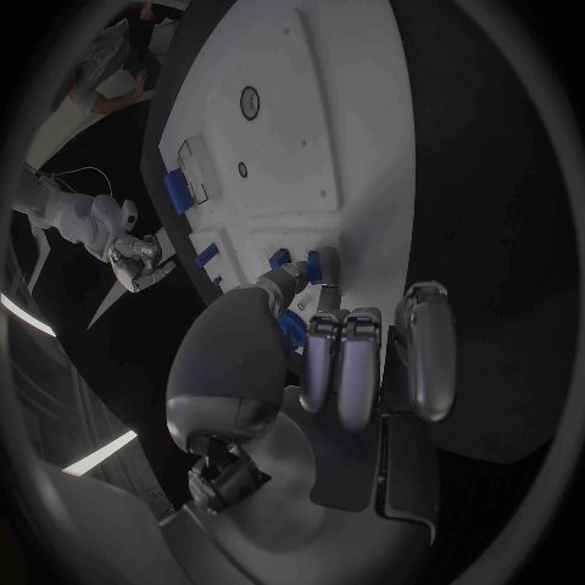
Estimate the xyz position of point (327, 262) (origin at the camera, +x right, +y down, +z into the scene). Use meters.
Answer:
(0.024, -0.019, 0.124)

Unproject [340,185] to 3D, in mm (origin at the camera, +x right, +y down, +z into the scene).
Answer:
(31, -58, 102)

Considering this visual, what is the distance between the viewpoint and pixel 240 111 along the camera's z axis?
0.328 feet

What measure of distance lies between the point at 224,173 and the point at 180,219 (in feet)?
0.910

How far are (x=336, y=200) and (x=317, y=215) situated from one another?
0.026m

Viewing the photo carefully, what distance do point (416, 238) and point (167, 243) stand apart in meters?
1.670

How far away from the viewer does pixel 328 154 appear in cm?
8.8

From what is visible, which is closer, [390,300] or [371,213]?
[371,213]

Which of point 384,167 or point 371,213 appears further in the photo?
point 371,213

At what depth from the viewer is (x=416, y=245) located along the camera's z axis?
9.5 cm

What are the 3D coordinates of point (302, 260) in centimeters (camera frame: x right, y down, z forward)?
(0.7, -2.5, 15.5)

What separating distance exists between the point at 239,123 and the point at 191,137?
8.3 centimetres

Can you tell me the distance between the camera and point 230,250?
0.799ft

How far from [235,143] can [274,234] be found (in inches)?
3.14

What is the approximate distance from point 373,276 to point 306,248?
0.060 m

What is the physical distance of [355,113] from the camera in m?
0.071

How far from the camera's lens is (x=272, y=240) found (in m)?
0.165

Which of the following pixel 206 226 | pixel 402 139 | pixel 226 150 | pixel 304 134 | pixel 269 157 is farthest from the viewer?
pixel 206 226

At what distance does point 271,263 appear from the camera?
15.9cm

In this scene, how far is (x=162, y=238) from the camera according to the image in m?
1.158

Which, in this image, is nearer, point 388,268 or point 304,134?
point 304,134

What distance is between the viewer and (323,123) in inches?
3.09

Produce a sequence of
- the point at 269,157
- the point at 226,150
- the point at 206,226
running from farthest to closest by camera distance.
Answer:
the point at 206,226
the point at 226,150
the point at 269,157
